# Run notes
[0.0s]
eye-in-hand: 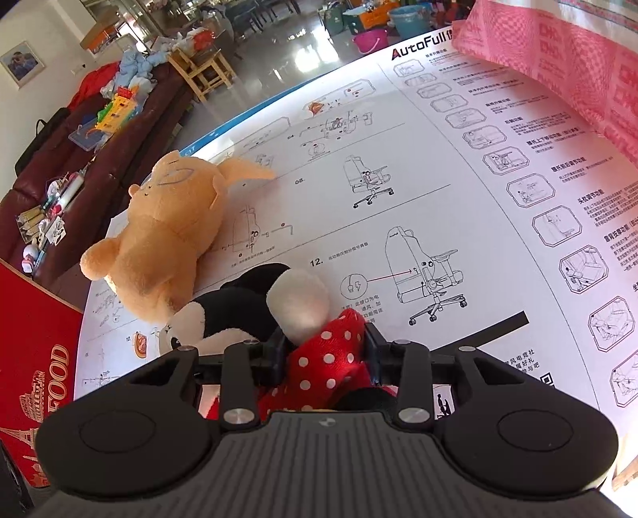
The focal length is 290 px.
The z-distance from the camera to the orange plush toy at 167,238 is twenty-four centimetres.
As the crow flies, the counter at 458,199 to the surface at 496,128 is eleven centimetres.
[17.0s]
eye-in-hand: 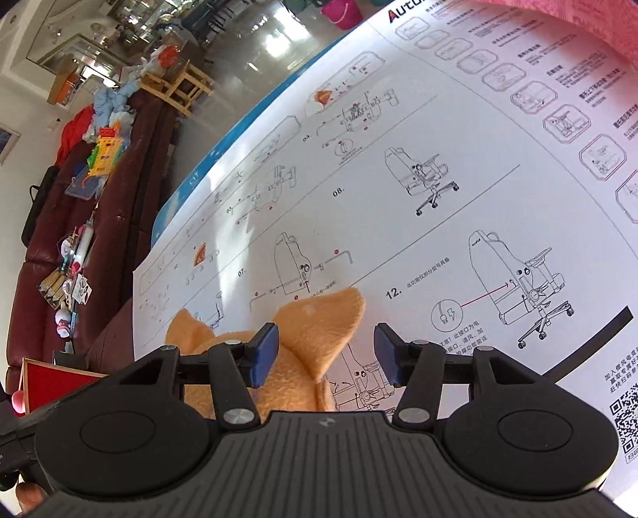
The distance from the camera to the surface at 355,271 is twenty-three centimetres.
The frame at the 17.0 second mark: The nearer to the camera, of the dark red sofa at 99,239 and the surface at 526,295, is the surface at 526,295.
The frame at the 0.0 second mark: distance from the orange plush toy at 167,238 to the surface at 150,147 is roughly one hundred eighty centimetres
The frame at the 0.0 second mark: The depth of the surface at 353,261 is twenty-four centimetres.
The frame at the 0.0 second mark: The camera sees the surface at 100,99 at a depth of one hundred seventy-three centimetres.
